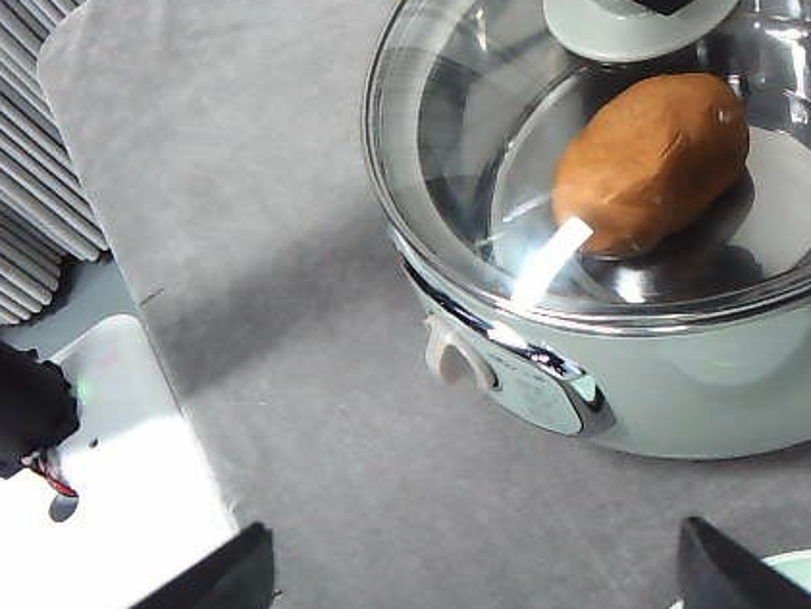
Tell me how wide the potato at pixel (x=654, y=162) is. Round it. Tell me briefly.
The true width of the potato at pixel (x=654, y=162) is 8 cm.
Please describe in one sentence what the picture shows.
The picture shows a pale green electric pot with a glass lid and a brown, potato-like object visible through it, standing on a grey surface with dark gripper fingers at the bottom edge.
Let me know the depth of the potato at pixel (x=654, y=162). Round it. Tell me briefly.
The potato at pixel (x=654, y=162) sits 34 cm from the camera.
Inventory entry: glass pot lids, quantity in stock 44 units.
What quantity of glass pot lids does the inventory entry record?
The entry records 44 units.
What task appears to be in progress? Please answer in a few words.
Possibly cooking or handling food
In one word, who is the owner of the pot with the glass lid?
Unknown
